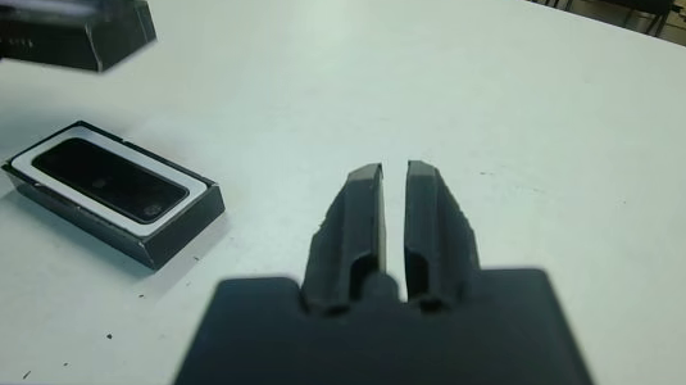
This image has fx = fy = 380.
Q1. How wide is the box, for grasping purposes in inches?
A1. Approximately 2.1 inches.

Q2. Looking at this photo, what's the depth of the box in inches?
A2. Around 7.3 inches.

